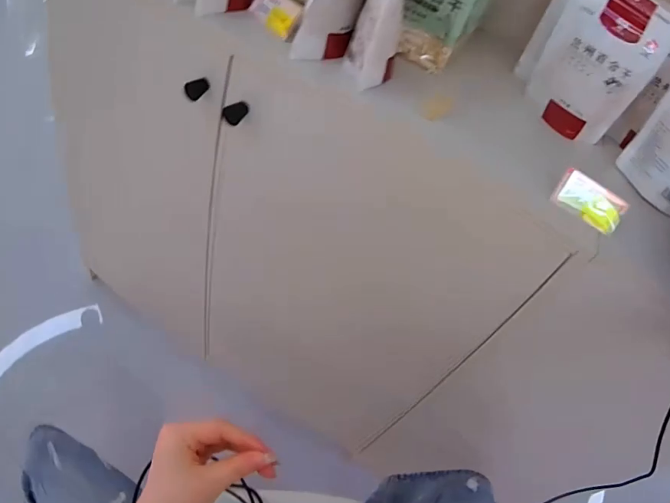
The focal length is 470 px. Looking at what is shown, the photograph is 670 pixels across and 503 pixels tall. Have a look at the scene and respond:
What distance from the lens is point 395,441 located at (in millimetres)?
818

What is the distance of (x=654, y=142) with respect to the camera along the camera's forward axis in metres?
0.457

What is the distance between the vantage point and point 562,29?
0.464 metres

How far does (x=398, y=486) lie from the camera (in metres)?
0.703

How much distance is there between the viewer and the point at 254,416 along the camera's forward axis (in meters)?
1.044

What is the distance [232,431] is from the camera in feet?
1.031
